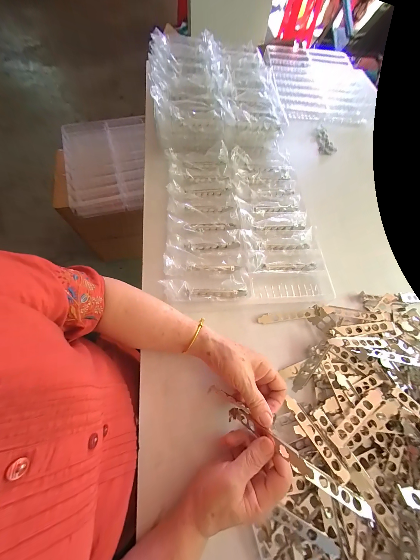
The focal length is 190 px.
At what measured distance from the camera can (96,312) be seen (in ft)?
0.999

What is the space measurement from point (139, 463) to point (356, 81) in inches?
52.07

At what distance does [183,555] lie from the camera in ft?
0.721

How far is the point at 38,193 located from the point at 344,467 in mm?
2100

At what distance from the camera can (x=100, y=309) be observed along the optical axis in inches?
12.17

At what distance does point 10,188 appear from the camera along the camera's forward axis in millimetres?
1439

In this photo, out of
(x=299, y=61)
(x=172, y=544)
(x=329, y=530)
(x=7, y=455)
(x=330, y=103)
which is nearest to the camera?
(x=7, y=455)

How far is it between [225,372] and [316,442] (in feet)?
0.612

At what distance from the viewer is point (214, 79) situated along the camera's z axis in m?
0.506

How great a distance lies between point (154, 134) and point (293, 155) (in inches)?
14.61

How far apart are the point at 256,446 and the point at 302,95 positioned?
0.970 m

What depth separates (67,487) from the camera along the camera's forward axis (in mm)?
163

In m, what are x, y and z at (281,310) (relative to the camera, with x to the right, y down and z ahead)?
(0.143, 0.060, 0.386)

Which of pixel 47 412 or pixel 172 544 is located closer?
pixel 47 412

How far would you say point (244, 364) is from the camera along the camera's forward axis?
27.7 centimetres

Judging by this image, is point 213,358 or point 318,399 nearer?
point 213,358

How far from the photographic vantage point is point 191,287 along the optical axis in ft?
1.230

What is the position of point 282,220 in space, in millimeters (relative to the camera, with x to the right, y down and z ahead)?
(163, -135, 439)

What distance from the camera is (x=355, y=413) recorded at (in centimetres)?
30.6

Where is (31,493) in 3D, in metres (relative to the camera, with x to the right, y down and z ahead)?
(-0.135, 0.161, 0.146)

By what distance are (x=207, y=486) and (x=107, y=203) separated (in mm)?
769

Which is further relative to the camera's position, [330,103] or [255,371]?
[330,103]

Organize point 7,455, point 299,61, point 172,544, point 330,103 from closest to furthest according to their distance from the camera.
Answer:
point 7,455 → point 172,544 → point 330,103 → point 299,61
